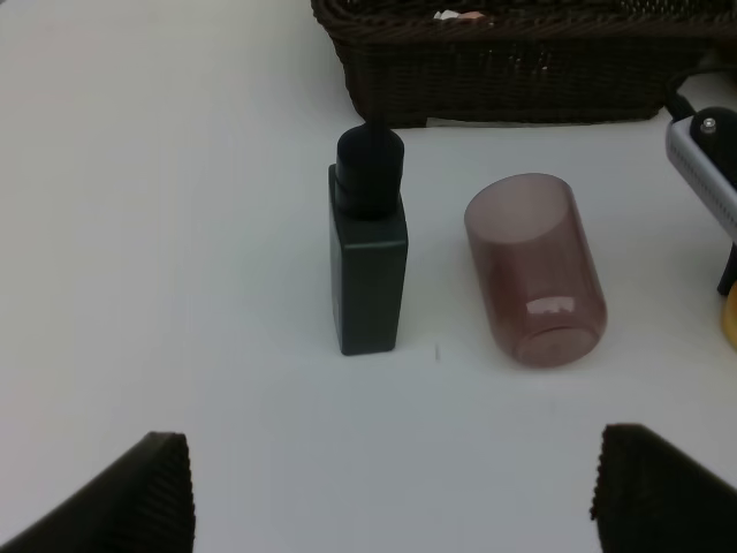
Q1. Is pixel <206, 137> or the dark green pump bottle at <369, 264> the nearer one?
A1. the dark green pump bottle at <369, 264>

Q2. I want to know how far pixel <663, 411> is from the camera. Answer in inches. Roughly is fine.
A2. 16 in

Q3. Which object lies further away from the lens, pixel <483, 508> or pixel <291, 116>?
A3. pixel <291, 116>

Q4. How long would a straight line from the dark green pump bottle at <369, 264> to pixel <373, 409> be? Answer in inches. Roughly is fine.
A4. 4 in

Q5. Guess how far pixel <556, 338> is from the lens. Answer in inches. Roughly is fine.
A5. 15 in

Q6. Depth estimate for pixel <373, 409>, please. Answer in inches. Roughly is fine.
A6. 16 in

